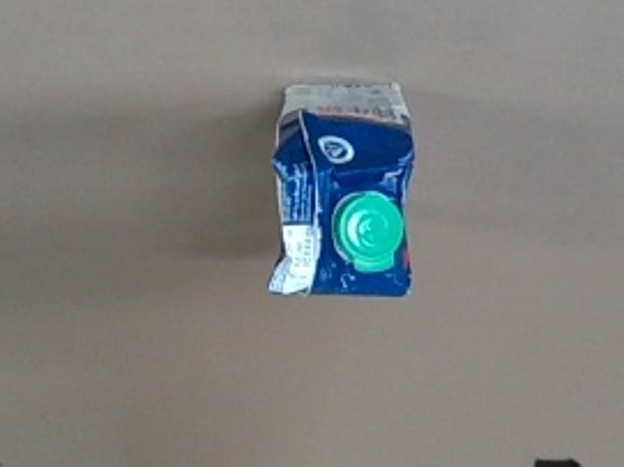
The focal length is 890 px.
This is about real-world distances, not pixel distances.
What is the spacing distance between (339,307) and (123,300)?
151mm

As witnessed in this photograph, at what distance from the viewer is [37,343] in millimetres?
643

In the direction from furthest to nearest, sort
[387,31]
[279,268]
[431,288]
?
1. [431,288]
2. [387,31]
3. [279,268]

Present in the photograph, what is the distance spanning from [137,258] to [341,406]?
0.180 m

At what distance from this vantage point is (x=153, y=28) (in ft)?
1.890

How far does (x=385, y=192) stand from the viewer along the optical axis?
404mm

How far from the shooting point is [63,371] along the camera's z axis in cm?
64.8

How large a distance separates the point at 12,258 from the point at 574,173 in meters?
0.390

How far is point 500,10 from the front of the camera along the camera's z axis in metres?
0.567

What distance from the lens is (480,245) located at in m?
0.614

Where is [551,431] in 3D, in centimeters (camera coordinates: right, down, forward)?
(17.3, 14.2, 65.4)

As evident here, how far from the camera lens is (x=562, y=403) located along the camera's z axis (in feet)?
2.125

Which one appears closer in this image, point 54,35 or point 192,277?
point 54,35

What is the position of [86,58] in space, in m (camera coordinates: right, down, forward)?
(-0.149, -0.116, 0.583)

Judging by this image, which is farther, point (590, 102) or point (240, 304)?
point (240, 304)

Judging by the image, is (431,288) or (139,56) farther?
(431,288)

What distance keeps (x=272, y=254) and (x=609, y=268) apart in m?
0.233

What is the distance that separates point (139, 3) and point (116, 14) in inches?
0.68

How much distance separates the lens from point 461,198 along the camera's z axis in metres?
0.605

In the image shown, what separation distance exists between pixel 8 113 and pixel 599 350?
0.440m

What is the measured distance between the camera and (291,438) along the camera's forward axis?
2.165ft

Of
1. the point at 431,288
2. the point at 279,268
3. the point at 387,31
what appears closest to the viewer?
the point at 279,268

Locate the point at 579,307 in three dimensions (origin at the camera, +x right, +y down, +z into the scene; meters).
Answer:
(0.187, 0.051, 0.626)
